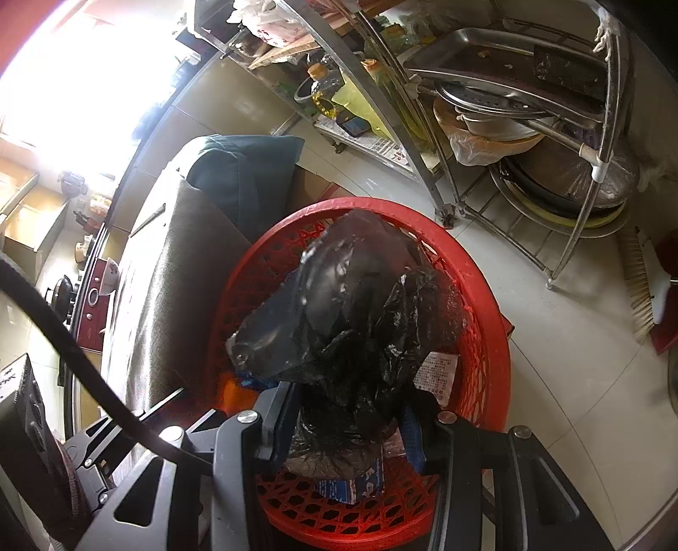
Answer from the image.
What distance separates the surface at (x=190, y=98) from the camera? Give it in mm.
926 mm.
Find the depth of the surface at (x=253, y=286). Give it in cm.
22.9 cm.
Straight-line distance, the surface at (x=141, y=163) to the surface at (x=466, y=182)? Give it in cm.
165.9 cm.
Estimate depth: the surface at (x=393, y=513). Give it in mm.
117 mm.
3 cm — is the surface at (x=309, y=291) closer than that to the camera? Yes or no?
No.
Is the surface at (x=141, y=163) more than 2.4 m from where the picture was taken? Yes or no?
No.
